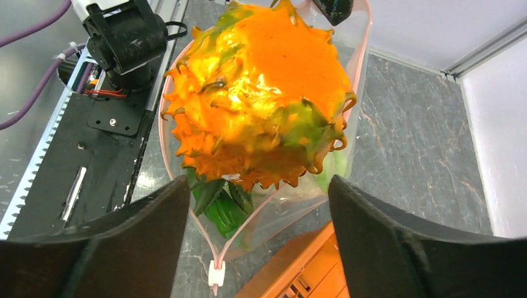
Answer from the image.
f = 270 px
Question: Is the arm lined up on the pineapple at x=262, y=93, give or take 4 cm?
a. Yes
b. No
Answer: b. No

